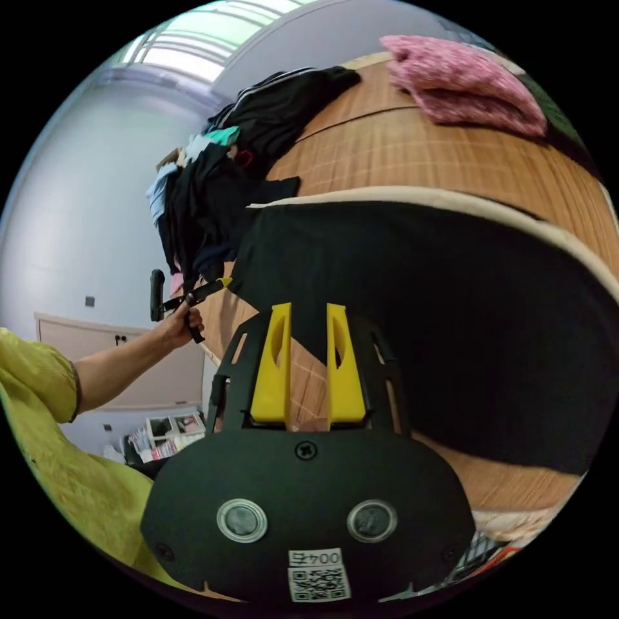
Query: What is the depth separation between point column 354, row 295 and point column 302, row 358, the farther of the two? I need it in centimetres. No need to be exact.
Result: 6
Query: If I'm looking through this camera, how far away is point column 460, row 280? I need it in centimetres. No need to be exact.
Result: 16
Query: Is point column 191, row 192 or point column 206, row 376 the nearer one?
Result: point column 191, row 192
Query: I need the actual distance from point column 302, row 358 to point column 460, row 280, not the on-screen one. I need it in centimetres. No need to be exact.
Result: 26
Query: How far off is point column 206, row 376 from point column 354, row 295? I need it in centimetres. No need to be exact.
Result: 248
